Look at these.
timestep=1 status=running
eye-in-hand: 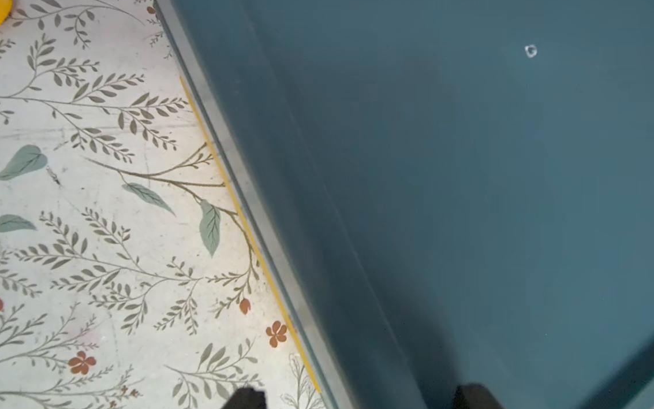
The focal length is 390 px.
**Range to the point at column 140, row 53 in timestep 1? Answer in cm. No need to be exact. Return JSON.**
{"result_cm": 31}

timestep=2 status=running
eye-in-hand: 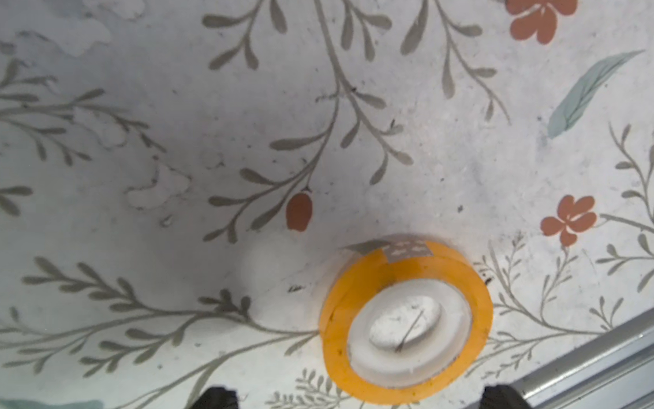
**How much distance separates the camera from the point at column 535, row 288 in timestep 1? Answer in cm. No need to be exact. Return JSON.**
{"result_cm": 10}

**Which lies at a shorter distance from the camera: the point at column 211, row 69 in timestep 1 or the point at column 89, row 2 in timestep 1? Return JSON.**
{"result": "point at column 211, row 69 in timestep 1"}

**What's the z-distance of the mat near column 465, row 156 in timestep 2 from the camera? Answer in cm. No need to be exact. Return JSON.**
{"result_cm": 10}

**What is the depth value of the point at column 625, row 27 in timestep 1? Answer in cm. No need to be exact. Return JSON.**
{"result_cm": 12}

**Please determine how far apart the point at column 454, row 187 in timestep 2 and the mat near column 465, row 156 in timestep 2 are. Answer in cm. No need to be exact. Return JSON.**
{"result_cm": 1}

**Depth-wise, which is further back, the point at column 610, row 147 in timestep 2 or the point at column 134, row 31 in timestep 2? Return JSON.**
{"result": "point at column 610, row 147 in timestep 2"}

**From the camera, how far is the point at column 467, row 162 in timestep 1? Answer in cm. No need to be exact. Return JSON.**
{"result_cm": 10}

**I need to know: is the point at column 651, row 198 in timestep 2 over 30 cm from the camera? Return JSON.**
{"result": false}

